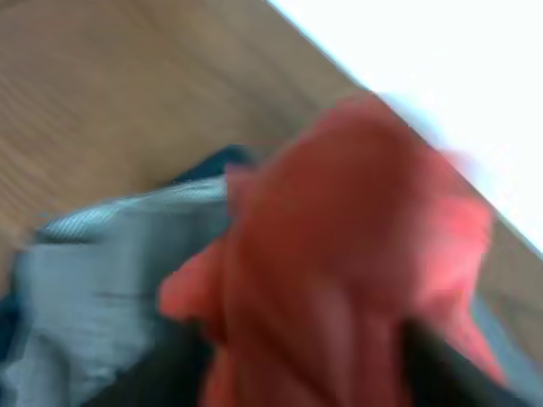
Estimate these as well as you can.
In camera coordinates, the surface at x=95, y=171 has a depth of 11.1 in.
The depth at the surface at x=181, y=179 is 11.8 in.
The surface at x=488, y=75 lies at a distance from the surface at x=95, y=171 of about 13.3 in.
